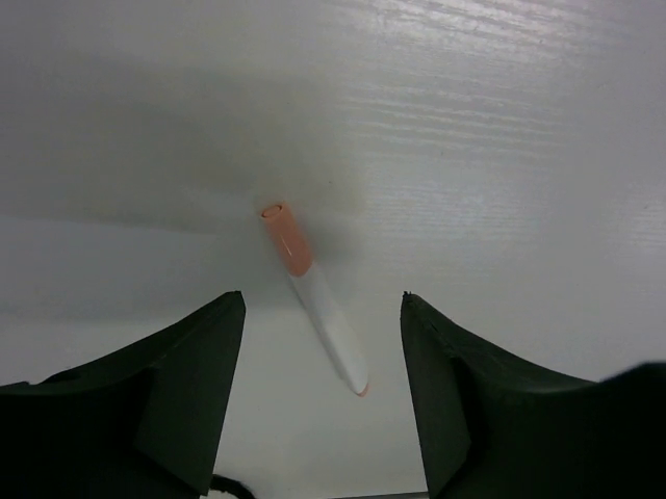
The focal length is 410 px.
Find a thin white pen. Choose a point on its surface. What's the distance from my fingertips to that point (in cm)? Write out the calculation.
Where the fingertips would meet: pixel (318, 300), depth: about 14.9 cm
Thin white pen: pixel (317, 299), depth: about 19.2 cm
Ahead = object depth - fingertip depth = 19.2 - 14.9 = 4.3 cm
Right of the fingertips: about -0.2 cm
Down from the fingertips: about 0.5 cm
Total distance = sqrt(ahead^2 + right^2 + down^2) = sqrt(4.3^2 + (-0.2)^2 + 0.5^2) = 4.3 cm
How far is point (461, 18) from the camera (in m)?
0.137
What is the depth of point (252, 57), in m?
0.134
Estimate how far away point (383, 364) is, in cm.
22.6
